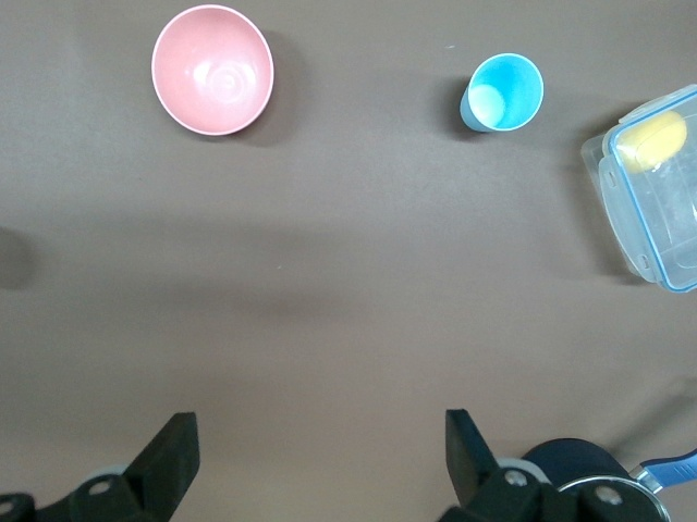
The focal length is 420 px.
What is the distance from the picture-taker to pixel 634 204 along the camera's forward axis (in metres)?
0.46

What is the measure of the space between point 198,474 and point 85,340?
25.1 cm

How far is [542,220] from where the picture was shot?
1.760 feet

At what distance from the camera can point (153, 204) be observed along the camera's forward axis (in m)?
0.55

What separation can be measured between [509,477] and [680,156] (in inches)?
20.27

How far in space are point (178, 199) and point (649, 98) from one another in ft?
1.97

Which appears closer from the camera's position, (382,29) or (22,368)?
(382,29)

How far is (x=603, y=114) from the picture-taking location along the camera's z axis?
513 mm

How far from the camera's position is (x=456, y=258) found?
54.8 cm

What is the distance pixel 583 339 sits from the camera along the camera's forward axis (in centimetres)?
56.1

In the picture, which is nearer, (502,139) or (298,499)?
(502,139)

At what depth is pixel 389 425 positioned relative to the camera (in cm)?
59.0

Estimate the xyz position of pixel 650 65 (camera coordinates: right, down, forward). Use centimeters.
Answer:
(36.0, -23.7, 50.2)

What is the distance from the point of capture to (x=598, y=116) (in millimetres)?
513

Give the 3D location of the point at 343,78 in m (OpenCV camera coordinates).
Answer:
(-0.009, -0.226, 0.514)

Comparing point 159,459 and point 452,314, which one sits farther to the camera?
point 452,314

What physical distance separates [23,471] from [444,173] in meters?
0.74

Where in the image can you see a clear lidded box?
(652, 191)

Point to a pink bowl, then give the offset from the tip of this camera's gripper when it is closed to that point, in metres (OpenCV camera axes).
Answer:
(214,70), offset (-0.156, -0.294, 0.344)
